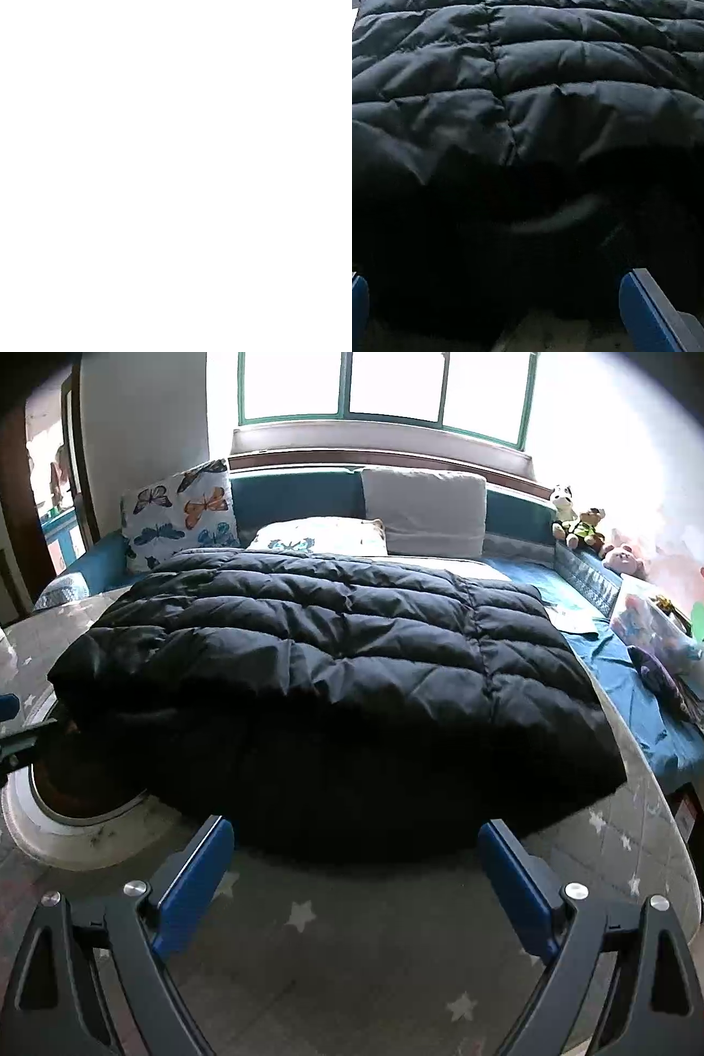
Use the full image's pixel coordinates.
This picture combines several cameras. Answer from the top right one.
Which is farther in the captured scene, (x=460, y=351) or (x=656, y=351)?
(x=460, y=351)

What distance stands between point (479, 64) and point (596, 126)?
0.279ft

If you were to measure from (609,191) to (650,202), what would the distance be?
0.084ft

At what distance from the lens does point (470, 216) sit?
0.207m

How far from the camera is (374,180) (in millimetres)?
192

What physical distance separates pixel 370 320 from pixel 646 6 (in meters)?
0.331

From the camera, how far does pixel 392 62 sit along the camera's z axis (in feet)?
0.781

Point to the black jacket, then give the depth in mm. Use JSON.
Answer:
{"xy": [575, 102], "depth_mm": 228}

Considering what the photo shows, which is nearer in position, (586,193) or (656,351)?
(656,351)

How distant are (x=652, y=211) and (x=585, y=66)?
0.335 ft

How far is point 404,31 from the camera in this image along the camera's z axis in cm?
25.9

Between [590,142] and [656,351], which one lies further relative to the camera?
[590,142]

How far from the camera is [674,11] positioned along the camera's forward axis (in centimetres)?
31.2

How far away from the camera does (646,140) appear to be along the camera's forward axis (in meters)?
0.221

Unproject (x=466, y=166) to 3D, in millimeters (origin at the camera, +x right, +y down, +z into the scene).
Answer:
(-32, -5, 205)

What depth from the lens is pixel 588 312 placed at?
0.785 ft

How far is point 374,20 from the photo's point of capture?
0.857 ft

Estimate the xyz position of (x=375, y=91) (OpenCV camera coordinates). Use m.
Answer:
(-0.092, -0.051, 0.222)
